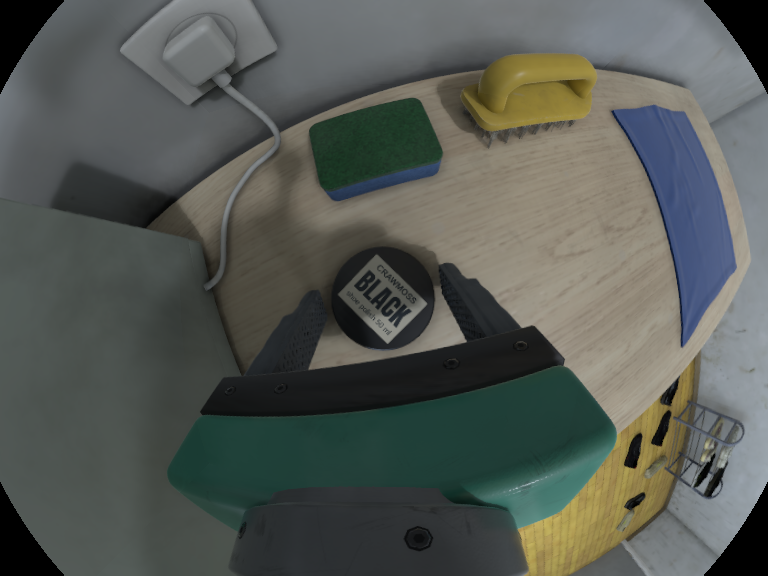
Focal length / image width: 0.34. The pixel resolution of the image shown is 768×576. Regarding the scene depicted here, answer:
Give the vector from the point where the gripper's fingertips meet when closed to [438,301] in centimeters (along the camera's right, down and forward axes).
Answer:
(4.5, 0.8, 1.5)

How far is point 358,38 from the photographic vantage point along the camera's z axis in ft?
0.461

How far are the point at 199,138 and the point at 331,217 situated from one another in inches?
6.29

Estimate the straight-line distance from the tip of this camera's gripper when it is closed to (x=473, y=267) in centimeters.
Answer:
7.8

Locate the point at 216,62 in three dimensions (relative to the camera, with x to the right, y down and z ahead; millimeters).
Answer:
(-102, -137, 91)

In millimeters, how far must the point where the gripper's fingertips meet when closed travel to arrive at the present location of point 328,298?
48

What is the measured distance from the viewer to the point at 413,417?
0.052 m

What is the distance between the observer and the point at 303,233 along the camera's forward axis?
8.23 inches

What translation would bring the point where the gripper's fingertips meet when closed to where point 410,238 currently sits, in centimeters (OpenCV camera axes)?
(2.3, -4.2, 1.7)

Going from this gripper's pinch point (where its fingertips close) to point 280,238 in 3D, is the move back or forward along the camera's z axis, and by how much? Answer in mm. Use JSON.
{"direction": "forward", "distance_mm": 25}

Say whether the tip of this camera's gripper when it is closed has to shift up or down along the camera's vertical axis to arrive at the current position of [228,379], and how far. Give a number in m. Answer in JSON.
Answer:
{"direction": "down", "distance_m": 0.030}

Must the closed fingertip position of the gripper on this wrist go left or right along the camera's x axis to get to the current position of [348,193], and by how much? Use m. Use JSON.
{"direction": "left", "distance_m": 0.026}

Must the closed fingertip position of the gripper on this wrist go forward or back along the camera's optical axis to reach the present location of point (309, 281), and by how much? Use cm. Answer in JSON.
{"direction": "forward", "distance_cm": 2.3}

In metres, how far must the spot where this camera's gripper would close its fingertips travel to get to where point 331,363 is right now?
0.076

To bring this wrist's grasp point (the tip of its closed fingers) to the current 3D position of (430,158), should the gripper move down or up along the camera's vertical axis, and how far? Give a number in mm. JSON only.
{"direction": "up", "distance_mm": 96}

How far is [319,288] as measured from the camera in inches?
8.19

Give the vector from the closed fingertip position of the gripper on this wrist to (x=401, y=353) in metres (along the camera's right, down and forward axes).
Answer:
(0.016, 0.050, 0.017)

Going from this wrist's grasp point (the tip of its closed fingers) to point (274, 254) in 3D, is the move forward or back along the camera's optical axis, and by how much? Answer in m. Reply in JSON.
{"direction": "forward", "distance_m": 0.025}

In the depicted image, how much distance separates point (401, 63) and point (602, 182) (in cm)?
23.7

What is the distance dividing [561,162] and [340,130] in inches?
8.20
